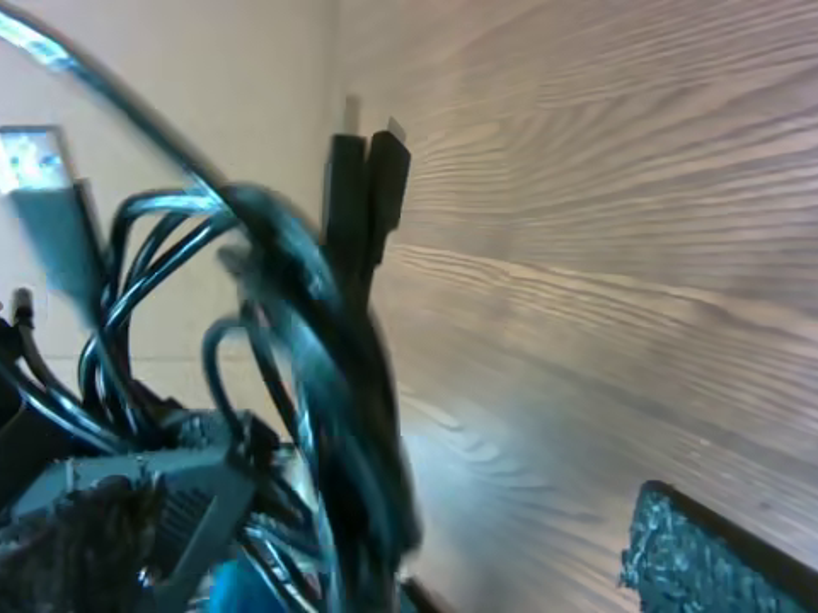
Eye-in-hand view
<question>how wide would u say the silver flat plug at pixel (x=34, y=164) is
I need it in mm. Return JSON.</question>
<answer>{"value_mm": 15}</answer>
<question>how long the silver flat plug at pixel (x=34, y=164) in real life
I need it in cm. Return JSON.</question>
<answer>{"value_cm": 4.0}</answer>
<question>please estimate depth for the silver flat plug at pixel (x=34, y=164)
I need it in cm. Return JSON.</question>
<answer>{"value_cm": 11.1}</answer>
